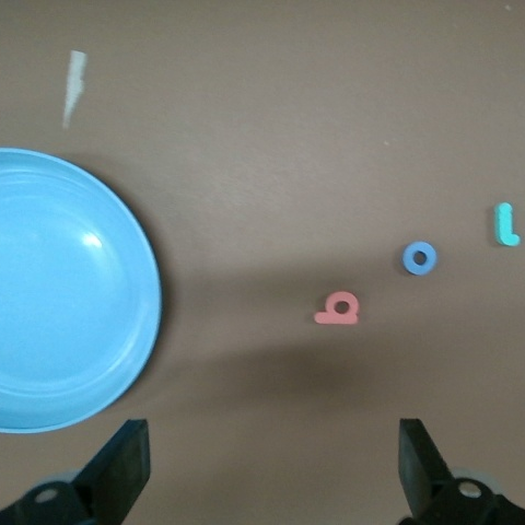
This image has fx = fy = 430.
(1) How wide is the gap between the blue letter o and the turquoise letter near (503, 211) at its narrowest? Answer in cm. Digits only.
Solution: 5
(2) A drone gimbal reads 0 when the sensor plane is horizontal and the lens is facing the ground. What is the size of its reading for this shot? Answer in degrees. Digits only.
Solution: 5
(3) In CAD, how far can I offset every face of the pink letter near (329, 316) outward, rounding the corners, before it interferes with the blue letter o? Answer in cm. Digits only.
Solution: 4
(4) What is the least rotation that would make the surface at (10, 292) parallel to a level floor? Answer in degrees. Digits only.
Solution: 1
